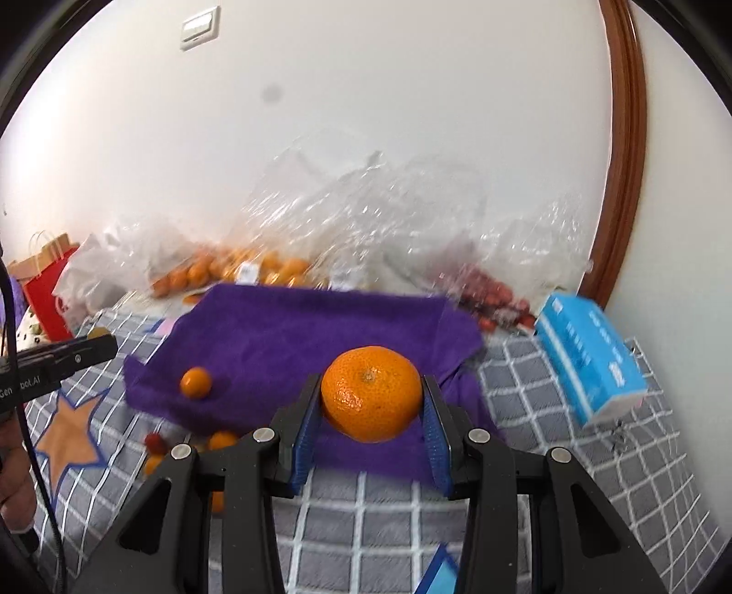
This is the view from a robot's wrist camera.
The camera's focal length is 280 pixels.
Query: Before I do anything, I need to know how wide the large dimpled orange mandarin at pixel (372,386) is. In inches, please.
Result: 1.5in
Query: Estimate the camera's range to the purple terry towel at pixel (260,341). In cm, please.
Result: 32.1cm
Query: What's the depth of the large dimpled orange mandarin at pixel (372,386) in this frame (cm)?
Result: 9.9cm
